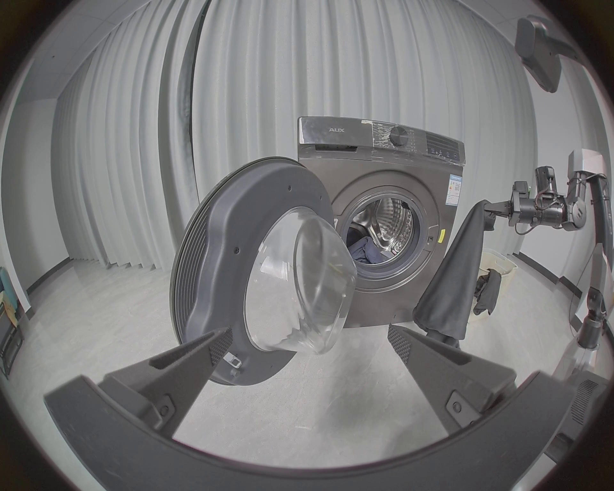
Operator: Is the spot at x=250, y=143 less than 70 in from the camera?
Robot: Yep.
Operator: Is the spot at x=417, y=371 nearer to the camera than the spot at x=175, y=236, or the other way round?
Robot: The spot at x=417, y=371.
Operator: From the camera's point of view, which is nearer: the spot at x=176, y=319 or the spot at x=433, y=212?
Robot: The spot at x=176, y=319.
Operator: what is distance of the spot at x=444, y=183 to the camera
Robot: 17.9 in.
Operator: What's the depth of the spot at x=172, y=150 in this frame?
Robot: 32.0 in.
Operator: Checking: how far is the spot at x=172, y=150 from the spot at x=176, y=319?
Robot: 47.5 in.
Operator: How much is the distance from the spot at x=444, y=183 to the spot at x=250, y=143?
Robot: 40.2 in.
